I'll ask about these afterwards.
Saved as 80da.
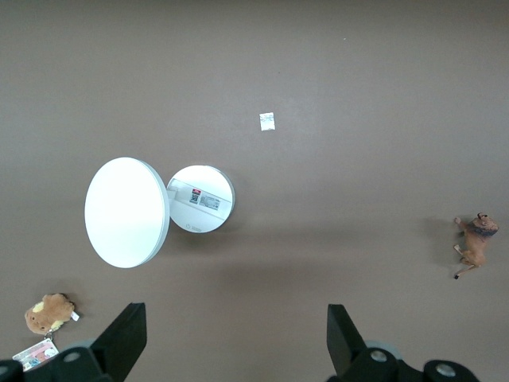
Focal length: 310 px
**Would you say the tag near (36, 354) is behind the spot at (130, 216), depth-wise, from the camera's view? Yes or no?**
yes

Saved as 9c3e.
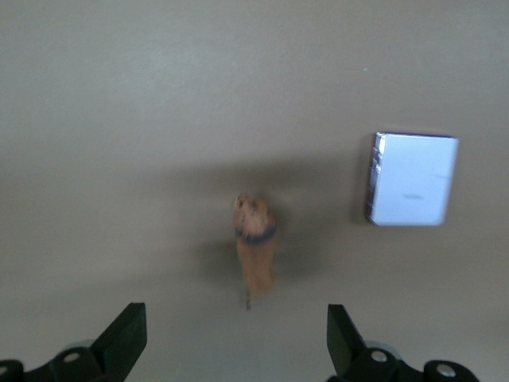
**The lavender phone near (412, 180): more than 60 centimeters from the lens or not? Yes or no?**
no

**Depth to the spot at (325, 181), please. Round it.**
Measured from the camera, the spot at (325, 181) is 28 centimeters away.

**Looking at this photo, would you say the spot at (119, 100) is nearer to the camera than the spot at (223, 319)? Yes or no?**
yes

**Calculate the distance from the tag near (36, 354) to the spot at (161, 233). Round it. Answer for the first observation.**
Measured point to point, the tag near (36, 354) and the spot at (161, 233) are 52 centimeters apart.

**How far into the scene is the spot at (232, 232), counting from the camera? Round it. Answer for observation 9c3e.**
The depth of the spot at (232, 232) is 28 centimeters.

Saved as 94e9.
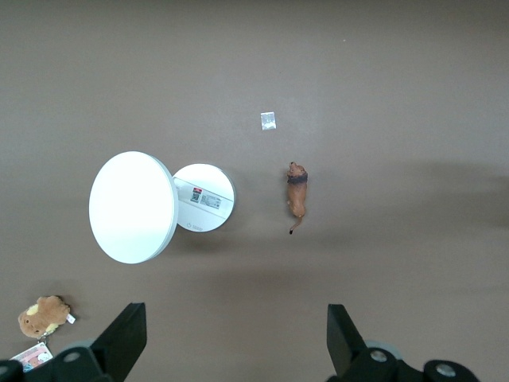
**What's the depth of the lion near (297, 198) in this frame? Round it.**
The lion near (297, 198) appears at a camera distance of 50 centimeters.

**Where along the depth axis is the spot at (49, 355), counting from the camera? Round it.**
The camera is separated from the spot at (49, 355) by 58 centimeters.

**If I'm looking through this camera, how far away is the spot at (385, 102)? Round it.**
In camera coordinates, the spot at (385, 102) has a depth of 54 centimeters.

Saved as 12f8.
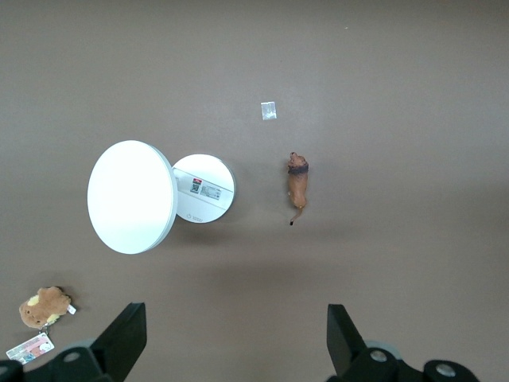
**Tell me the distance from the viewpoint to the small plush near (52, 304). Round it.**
Along the camera's viewing axis, the small plush near (52, 304) is 55 centimeters out.

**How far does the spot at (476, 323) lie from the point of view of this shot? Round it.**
By my estimate, the spot at (476, 323) is 57 centimeters from the camera.

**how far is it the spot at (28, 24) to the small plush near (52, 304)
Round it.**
The direct distance between the spot at (28, 24) and the small plush near (52, 304) works out to 49 centimeters.

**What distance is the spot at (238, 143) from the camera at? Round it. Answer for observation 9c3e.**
The distance from the camera to the spot at (238, 143) is 27 centimeters.

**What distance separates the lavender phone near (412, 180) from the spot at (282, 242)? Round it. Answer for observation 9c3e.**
A straight line from the lavender phone near (412, 180) to the spot at (282, 242) would be 13 centimeters long.

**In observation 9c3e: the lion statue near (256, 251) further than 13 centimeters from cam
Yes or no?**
yes

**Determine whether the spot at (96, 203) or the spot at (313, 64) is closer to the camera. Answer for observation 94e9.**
Looking at the spot at (96, 203) and the spot at (313, 64), the camera sits closer to the spot at (96, 203).

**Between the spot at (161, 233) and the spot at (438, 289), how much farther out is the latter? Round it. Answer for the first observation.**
The front-to-back separation from the spot at (161, 233) back to the spot at (438, 289) is 25 centimeters.

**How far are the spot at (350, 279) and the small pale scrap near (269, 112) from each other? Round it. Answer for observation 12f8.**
From the spot at (350, 279) to the small pale scrap near (269, 112) it is 34 centimeters.

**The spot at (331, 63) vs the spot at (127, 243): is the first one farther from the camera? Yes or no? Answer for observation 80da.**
yes

